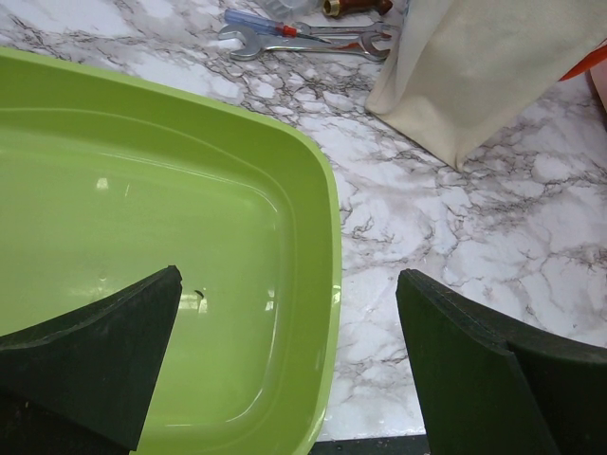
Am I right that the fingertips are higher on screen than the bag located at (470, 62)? no
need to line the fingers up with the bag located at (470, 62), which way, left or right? right
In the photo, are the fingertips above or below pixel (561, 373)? above
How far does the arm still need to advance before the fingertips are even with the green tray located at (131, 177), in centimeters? 17.5 centimetres
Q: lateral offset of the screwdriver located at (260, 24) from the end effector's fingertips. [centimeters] left: 4.8 centimetres
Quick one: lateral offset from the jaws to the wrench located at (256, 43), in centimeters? left: 5.2 centimetres
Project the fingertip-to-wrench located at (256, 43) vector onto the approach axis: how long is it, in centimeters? 36.9 centimetres
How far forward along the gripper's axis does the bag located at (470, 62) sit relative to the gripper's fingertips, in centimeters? 29.2 centimetres
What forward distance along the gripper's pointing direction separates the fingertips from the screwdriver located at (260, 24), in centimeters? 39.5 centimetres
